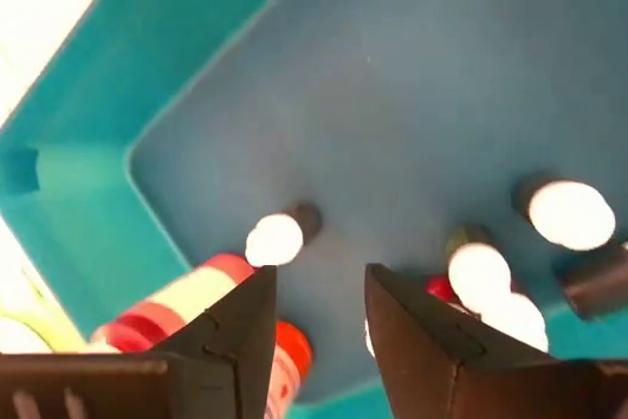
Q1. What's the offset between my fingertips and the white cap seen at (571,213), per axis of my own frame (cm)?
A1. right: 6.6, then up: 2.1, then back: 0.0

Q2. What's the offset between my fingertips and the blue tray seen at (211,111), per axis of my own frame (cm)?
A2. left: 4.6, then up: 4.1, then forward: 8.5

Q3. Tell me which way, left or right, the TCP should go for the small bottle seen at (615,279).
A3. right

